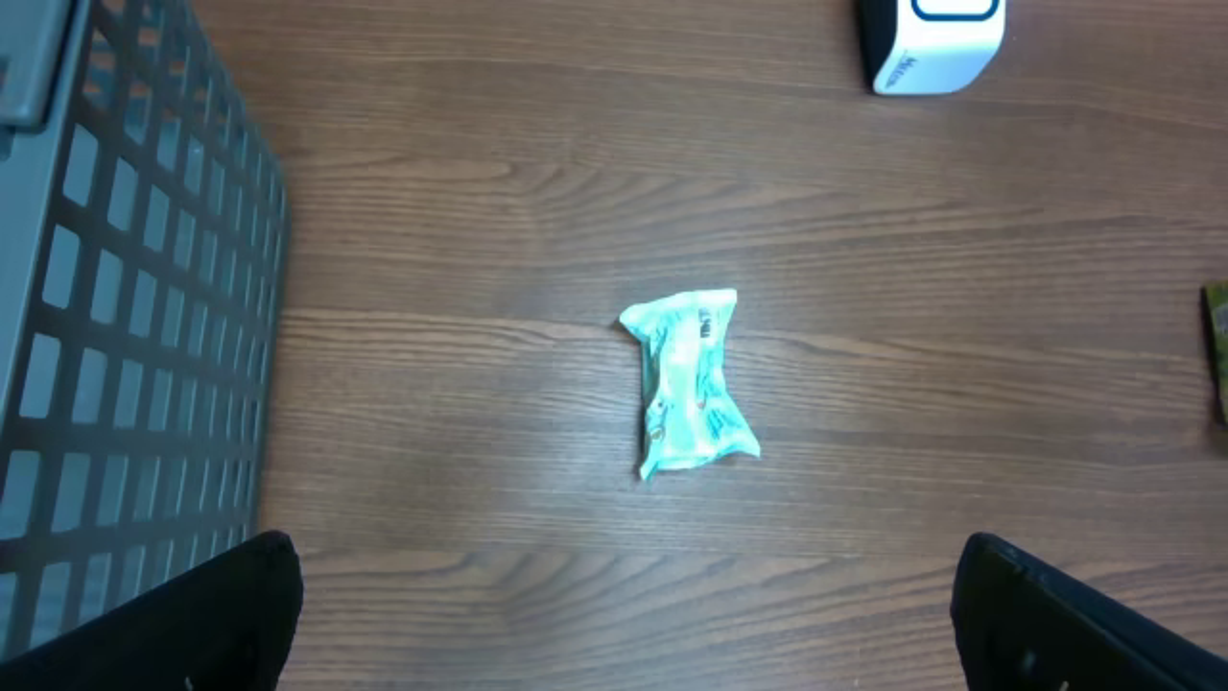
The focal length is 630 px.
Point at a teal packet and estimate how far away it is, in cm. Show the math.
Pixel: (697, 430)
Edge pixels: (674, 296), (700, 464)
Size in pixels = √((700 - 674)² + (464 - 296)²) = 170 px
Physical size ≈ 12.0 cm
Distance = focal length · physical size / size in pixels = 630 · 12.0 / 170 = 44.5 cm
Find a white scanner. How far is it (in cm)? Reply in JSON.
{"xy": [931, 39], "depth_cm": 47.0}
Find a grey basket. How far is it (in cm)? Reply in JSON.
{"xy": [142, 189], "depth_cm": 24.6}
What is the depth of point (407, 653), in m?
0.399
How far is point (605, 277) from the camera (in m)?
0.464
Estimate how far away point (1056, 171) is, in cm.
52.7
